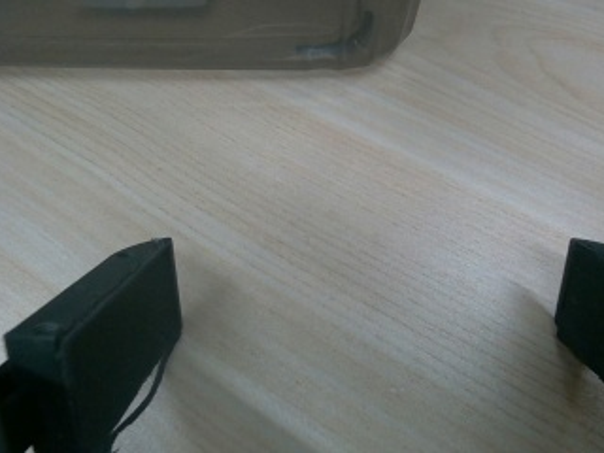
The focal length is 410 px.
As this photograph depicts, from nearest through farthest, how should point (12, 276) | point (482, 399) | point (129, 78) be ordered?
point (482, 399) → point (12, 276) → point (129, 78)

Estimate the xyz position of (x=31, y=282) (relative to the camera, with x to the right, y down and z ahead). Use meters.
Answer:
(-0.069, 0.014, 0.109)

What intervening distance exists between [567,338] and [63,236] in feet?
0.425

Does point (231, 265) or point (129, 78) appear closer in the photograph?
point (231, 265)

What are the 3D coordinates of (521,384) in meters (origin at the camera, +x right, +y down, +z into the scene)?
(0.050, 0.036, 0.090)

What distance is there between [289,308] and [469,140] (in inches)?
2.90

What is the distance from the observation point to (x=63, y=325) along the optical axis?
5.7 centimetres

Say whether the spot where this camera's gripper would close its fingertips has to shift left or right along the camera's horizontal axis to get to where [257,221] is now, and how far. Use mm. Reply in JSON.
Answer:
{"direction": "left", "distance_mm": 29}

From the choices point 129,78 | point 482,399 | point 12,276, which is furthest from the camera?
point 129,78

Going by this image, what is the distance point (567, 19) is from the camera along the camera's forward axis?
144 mm

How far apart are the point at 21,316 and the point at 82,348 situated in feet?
0.197

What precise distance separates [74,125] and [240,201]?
0.202ft

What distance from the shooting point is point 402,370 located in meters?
0.093

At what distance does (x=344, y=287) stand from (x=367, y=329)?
0.038 feet

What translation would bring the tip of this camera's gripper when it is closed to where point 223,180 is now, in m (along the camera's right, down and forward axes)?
(-0.039, -0.020, 0.009)

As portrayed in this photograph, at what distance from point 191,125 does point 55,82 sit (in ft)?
0.171

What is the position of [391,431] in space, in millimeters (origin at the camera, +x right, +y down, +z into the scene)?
(20, 44, 87)

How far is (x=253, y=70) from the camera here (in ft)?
0.460

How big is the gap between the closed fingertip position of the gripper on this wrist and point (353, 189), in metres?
0.018

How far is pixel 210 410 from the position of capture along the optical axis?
0.302 feet

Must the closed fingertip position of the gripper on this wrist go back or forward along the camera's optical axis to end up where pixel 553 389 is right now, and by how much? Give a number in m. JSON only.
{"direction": "back", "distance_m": 0.023}

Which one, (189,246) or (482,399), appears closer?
(482,399)

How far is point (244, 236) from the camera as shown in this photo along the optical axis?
111 millimetres

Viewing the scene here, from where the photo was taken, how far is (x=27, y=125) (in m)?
0.134

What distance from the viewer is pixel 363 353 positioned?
0.095 metres

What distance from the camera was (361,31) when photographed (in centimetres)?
14.2
